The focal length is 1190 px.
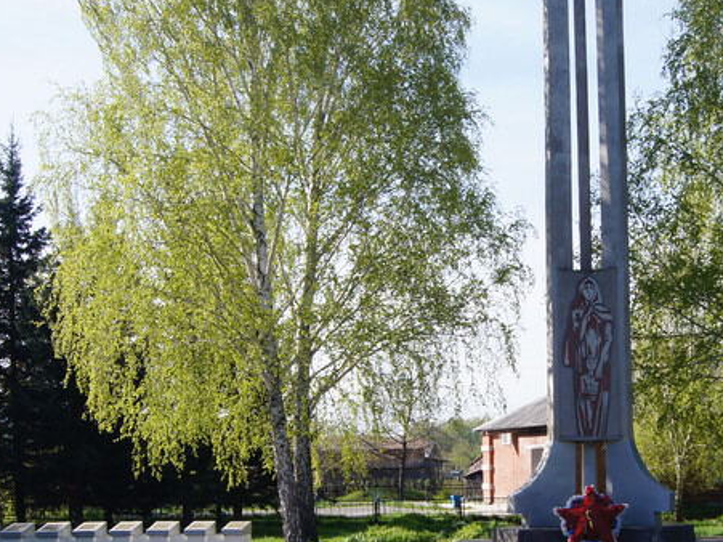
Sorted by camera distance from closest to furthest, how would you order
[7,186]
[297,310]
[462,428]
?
1. [297,310]
2. [462,428]
3. [7,186]

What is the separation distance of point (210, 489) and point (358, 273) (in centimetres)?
1337

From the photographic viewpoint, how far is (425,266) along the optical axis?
23.9 metres

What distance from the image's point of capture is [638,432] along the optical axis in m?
33.8

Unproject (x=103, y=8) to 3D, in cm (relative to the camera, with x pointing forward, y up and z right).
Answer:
(2507, 517, -508)

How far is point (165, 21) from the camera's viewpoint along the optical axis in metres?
24.4

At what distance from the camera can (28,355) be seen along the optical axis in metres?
34.0

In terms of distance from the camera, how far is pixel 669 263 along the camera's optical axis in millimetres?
24291

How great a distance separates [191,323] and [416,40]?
284 inches

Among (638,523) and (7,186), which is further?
(7,186)

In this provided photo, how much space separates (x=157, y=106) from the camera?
78.8 feet

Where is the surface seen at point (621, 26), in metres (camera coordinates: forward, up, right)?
(22.07, 4.49, 4.79)

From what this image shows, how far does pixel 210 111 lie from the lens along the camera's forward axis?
77.9ft

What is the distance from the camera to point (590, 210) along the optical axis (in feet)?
69.8

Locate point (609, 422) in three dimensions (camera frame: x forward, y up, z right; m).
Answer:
(20.32, -2.63, 4.31)

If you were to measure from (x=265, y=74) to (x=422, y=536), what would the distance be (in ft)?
35.0

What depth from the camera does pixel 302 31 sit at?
2395 centimetres

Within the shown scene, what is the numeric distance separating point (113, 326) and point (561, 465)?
9.02 meters

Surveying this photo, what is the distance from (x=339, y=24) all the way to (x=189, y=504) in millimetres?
16730

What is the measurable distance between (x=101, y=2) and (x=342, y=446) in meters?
10.1

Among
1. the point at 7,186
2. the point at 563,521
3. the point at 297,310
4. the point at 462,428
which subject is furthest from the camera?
the point at 7,186

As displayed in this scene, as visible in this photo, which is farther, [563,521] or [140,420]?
[140,420]
